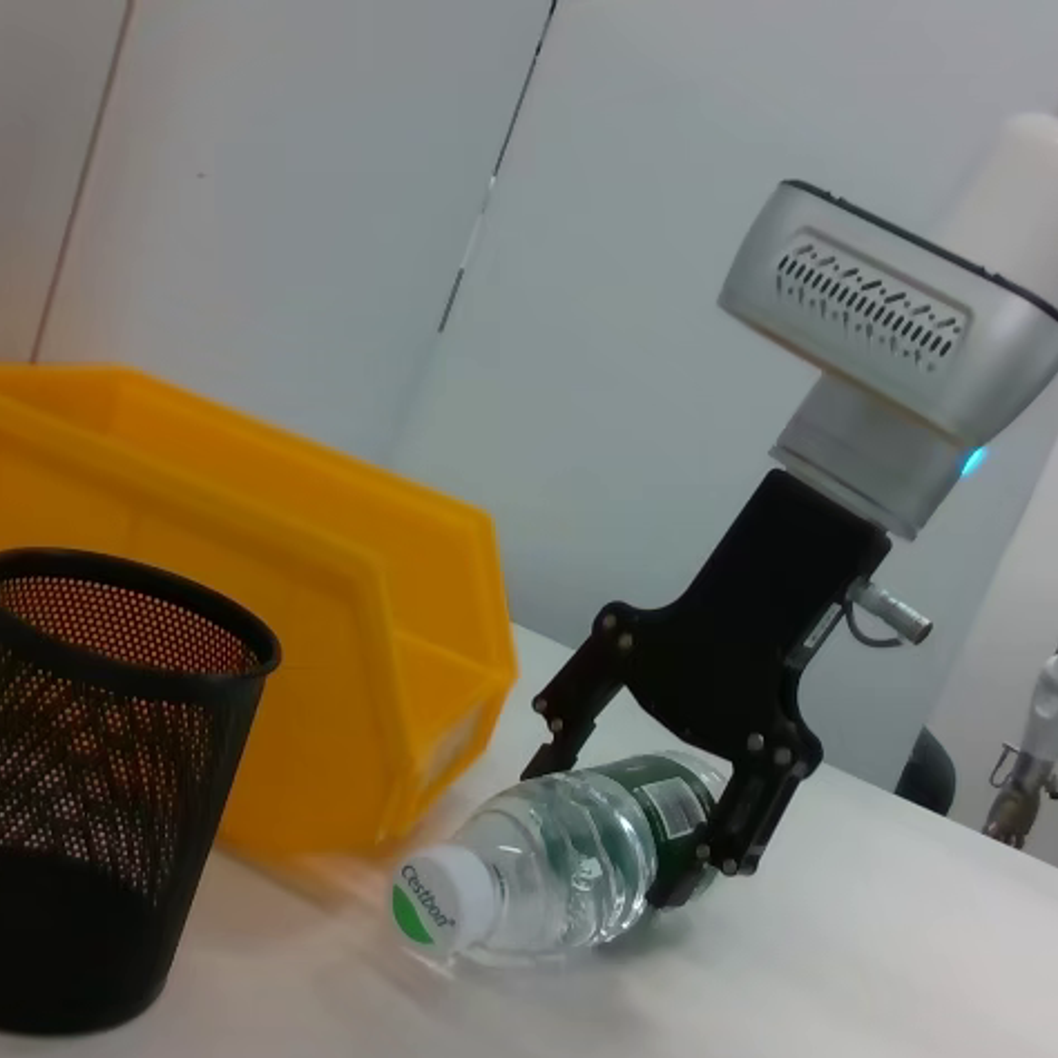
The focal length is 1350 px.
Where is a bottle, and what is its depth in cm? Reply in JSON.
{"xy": [574, 858], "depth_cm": 45.6}
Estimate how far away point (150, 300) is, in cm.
60.9
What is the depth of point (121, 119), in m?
0.54
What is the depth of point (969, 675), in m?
2.32
